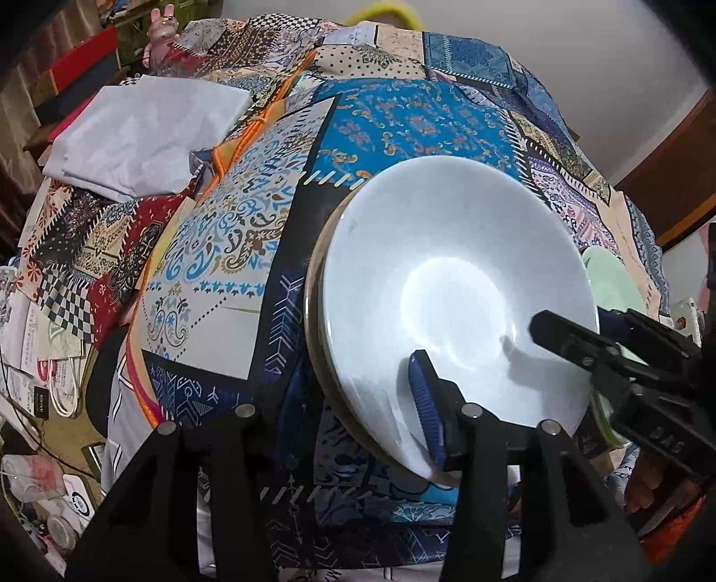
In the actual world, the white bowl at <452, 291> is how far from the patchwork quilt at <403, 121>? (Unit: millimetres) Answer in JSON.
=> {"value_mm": 180}
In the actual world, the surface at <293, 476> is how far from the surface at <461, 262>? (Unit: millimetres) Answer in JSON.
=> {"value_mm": 151}
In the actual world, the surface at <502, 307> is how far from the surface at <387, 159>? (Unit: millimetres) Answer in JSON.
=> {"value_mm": 134}
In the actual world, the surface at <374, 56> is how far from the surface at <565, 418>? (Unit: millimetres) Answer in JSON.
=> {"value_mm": 602}
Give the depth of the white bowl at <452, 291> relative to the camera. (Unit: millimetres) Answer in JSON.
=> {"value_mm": 143}
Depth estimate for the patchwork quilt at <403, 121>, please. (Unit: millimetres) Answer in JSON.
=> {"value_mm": 224}
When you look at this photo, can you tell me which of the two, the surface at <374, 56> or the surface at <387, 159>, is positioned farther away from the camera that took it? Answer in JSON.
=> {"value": "surface at <374, 56>"}
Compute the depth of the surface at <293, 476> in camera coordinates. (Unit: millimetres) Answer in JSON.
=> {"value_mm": 122}
